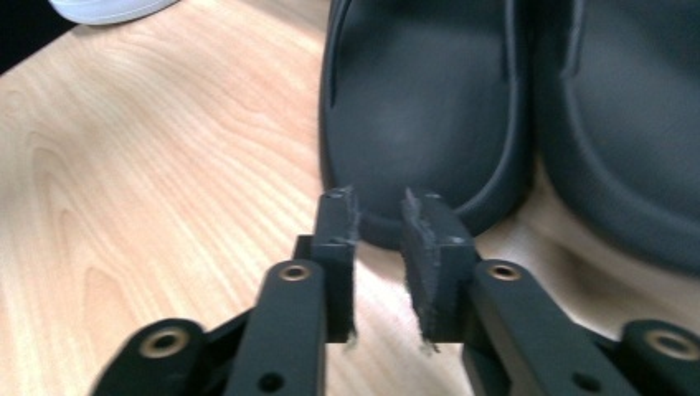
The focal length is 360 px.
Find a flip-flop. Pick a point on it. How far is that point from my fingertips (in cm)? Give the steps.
Where the fingertips would meet: pixel (377, 218), depth ≈ 11.2 cm
Flip-flop: pixel (423, 78), depth ≈ 15.9 cm
Ahead = object depth − fingertip depth = 15.9 − 11.2 = 4.7 cm
Right of the fingertips ≈ 2.4 cm
Down from the fingertips ≈ -5.9 cm
Straight-line distance = √(ahead² + right² + down²) = √(4.7² + 2.4² + (-5.9)²) = 7.9 cm
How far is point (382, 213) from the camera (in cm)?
13.1
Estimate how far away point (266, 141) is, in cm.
21.1
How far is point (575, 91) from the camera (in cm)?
12.1
